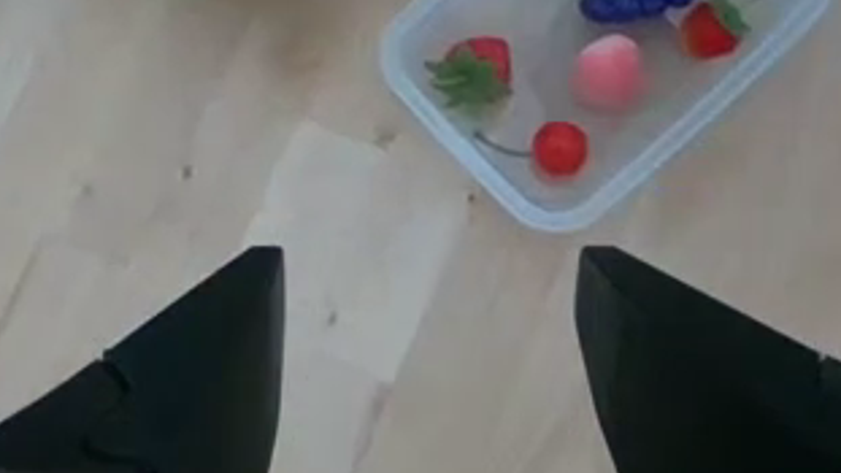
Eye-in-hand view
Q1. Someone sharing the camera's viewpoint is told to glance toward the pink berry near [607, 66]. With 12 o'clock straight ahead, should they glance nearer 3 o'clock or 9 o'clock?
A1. 3 o'clock

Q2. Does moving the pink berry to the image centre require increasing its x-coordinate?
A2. no

